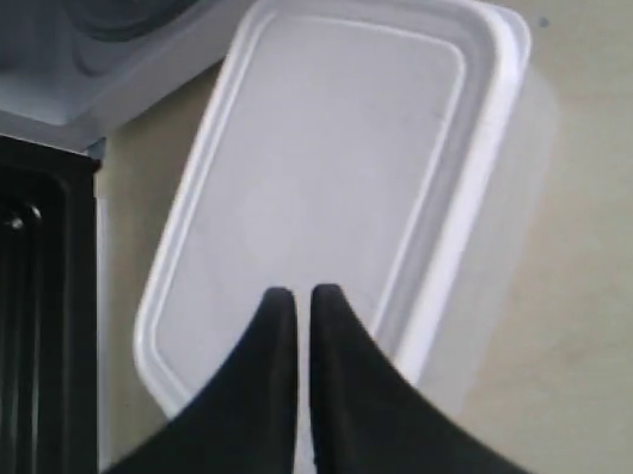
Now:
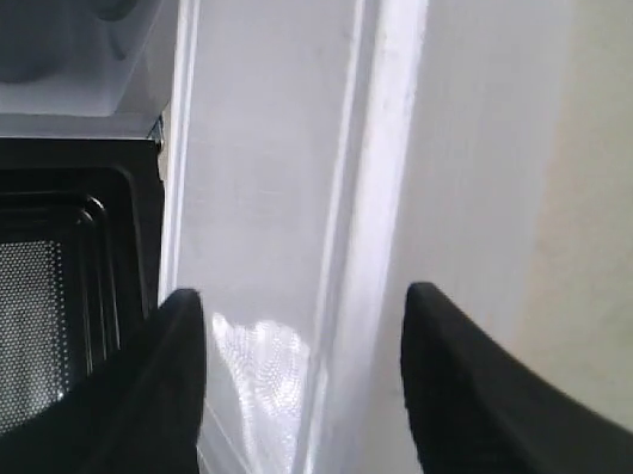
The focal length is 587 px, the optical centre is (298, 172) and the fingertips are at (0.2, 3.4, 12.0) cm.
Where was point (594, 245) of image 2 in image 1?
[550, 294]
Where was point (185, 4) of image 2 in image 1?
[235, 54]
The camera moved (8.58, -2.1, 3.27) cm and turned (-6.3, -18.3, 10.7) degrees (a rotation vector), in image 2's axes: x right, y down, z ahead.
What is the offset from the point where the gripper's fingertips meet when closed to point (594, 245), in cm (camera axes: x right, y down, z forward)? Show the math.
Match in image 1: (550, 294)
Lens distortion: small
With the camera's turn undone = (550, 294) rotated by (6.3, 18.3, -10.7) degrees = (829, 169)
Parallax in x = 829 - 594 = 235 px
Pixels from centre = 829 - 298 = 531 px
Depth = (focal length * move right - pixels from centre * move ahead) / parallax = (587 * 8.58 - 531 * 3.27) / 235 = (5036.46 - 1736.37) / 235 = 3300.09 / 235 = 14.0 cm
Right of the camera = (x - centre x) * depth / focal length = (594 - 298) * 14.0 / 587 = 7.1 cm
Down from the camera = (y - centre y) * depth / focal length = (245 - 172) * 14.0 / 587 = 1.7 cm
From the fingertips = (right, down, depth) - fingertips = (7.1, 1.7, 14.0) - (0.2, 3.4, 12.0) = (6.9, -1.7, 2.0) cm
Would the fingertips close on that exact spot? no
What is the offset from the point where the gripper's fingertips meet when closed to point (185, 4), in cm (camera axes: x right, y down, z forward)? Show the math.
Match in image 1: (235, 54)
Lens distortion: small
With the camera's turn undone = (235, 54) rotated by (6.3, 18.3, -10.7) degrees = (396, -20)
Parallax in x = 396 - 185 = 211 px
Pixels from centre = 396 - 298 = 98 px
Depth = (focal length * move right - pixels from centre * move ahead) / parallax = (587 * 8.58 - 98 * 3.27) / 211 = (5036.46 - 320.46) / 211 = 4716 / 211 = 22.4 cm
Right of the camera = (x - centre x) * depth / focal length = (185 - 298) * 22.4 / 587 = -4.3 cm
Down from the camera = (y - centre y) * depth / focal length = (4 - 172) * 22.4 / 587 = -6.4 cm
From the fingertips = (right, down, depth) - fingertips = (-4.3, -6.4, 22.4) - (0.2, 3.4, 12.0) = (-4.5, -9.8, 10.4) cm
Would the fingertips close on that exact spot? no
